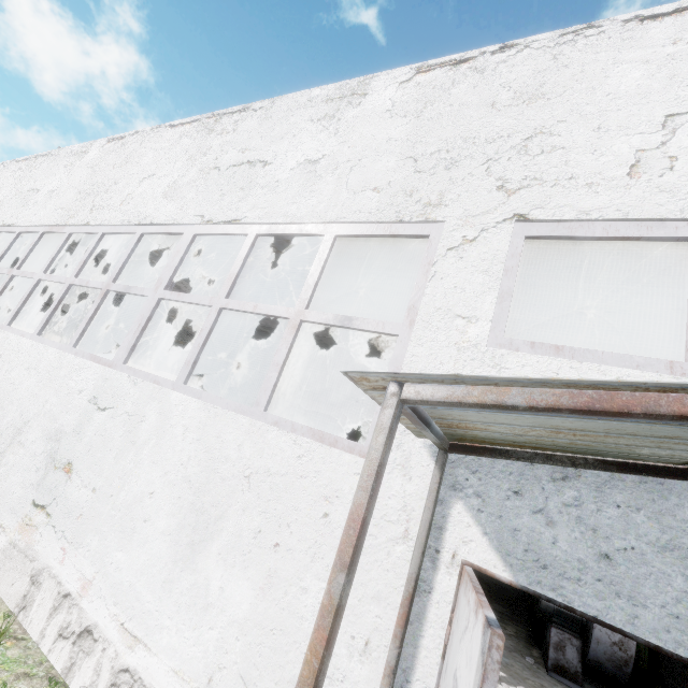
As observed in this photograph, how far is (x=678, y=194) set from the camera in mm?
2771

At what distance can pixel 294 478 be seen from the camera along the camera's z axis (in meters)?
3.06

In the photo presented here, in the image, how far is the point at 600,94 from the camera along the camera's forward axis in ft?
11.3

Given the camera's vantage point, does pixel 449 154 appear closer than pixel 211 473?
No

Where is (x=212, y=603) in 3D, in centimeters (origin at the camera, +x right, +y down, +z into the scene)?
(-111, 218, 289)

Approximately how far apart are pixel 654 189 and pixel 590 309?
4930 millimetres

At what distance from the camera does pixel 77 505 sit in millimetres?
3951

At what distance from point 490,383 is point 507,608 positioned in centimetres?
1259

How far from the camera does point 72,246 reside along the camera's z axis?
15.1 m

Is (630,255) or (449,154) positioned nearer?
(449,154)

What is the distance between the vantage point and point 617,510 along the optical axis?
215 centimetres

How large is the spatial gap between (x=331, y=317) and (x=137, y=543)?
2.99 m

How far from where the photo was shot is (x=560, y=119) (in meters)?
3.52

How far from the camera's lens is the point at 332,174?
460 cm

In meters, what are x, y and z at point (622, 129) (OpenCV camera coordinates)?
(2.59, -1.99, 3.20)

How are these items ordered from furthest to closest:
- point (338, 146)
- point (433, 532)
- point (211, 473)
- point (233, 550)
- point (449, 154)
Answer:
point (338, 146)
point (449, 154)
point (211, 473)
point (233, 550)
point (433, 532)

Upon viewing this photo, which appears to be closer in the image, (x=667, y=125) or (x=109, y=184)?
(x=667, y=125)

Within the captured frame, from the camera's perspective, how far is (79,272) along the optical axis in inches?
255

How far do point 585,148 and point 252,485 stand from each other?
4.47 metres

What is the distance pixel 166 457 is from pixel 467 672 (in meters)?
3.34

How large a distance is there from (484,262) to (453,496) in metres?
2.05

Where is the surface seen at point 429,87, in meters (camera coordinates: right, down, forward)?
(1.13, -3.39, 4.55)

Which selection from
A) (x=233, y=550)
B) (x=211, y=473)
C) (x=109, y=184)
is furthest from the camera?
(x=109, y=184)
